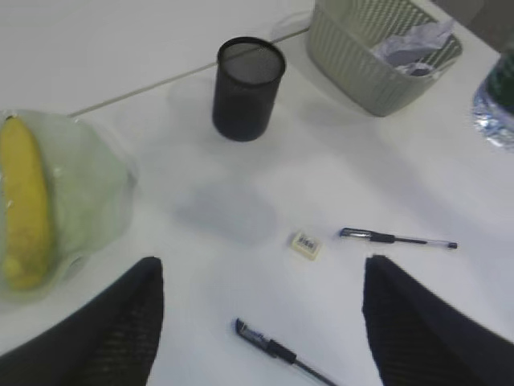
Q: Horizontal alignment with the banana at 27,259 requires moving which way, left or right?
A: left
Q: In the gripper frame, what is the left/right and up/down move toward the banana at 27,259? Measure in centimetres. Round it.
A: left: 20 centimetres / down: 11 centimetres
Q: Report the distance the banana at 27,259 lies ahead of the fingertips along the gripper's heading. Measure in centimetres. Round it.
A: 19 centimetres
